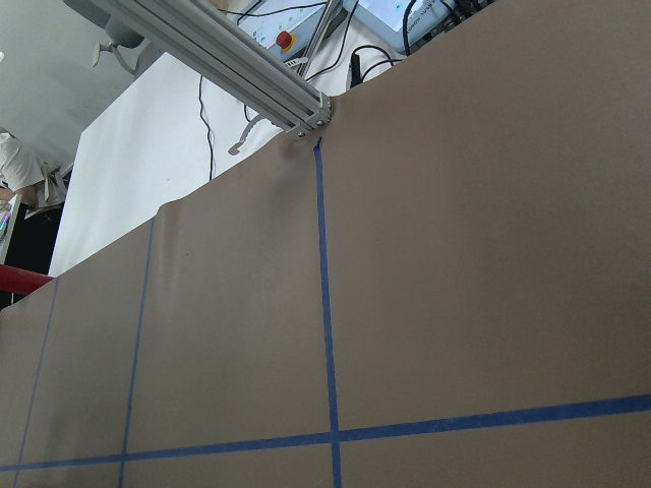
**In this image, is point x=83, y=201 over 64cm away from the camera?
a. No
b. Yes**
b.

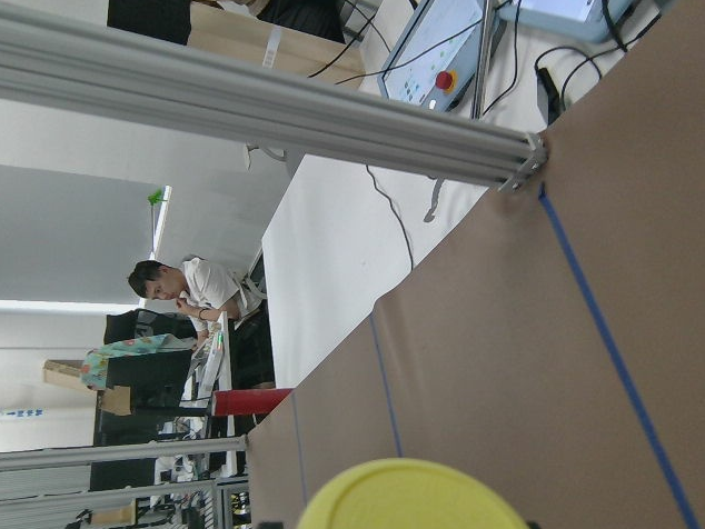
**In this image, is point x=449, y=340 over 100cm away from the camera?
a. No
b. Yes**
a.

